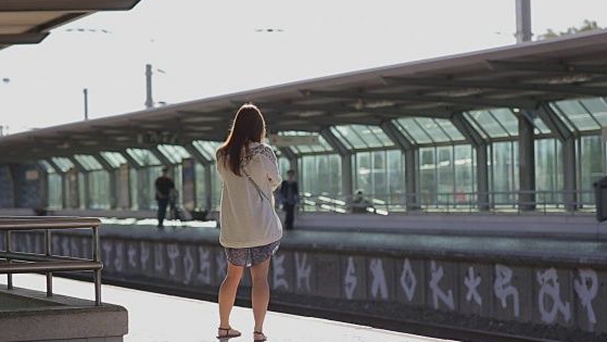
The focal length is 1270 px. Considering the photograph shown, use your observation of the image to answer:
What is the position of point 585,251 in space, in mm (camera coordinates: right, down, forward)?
(3972, 1130, 17896)

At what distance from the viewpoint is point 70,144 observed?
45.7 m

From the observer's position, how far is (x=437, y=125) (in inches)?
1348

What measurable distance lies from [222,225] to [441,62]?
46.5ft

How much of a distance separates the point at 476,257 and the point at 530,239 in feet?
23.2

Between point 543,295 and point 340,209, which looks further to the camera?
point 340,209

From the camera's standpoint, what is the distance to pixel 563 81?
25.7 meters

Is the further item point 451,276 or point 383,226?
point 383,226

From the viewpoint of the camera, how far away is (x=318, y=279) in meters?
20.1

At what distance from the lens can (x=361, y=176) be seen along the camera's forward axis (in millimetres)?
38947

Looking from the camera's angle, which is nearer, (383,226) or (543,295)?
(543,295)

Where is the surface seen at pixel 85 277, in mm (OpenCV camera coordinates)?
(-4968, 2422, 28904)

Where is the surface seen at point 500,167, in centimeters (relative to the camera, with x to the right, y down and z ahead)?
(513, -9, 3318)

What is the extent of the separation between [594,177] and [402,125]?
23.2 ft

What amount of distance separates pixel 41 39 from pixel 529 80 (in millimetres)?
13371

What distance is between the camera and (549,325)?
1481 centimetres

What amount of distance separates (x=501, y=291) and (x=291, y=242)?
620cm

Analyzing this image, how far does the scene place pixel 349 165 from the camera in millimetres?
38913

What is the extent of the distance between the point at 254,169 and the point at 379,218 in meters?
23.1

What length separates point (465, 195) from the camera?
34.7 meters

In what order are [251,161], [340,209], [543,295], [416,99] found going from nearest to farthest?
[251,161] < [543,295] < [416,99] < [340,209]

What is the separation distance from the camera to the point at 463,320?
1644 cm

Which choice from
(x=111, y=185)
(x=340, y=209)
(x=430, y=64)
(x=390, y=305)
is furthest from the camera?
(x=111, y=185)
